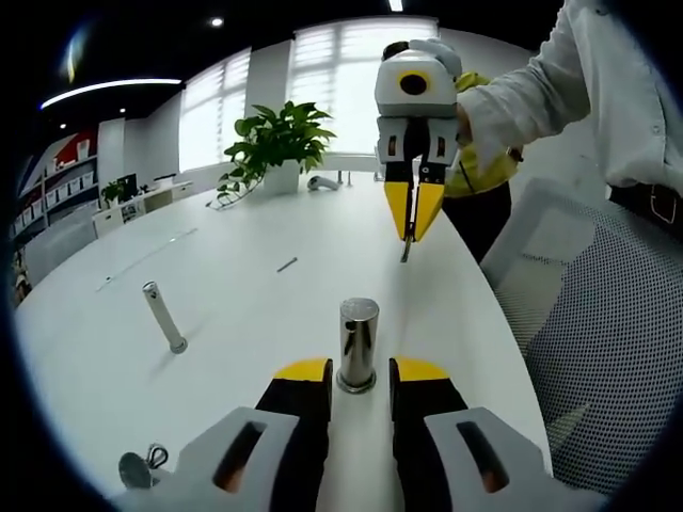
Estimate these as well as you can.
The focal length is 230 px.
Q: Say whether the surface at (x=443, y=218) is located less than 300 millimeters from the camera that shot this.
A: No.
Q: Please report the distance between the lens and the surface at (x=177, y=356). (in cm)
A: 12.9
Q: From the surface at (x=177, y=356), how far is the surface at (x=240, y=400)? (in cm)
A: 7.7
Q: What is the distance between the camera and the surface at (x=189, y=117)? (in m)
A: 2.377
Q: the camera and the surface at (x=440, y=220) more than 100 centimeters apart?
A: No.
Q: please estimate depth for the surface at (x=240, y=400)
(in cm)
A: 11.1
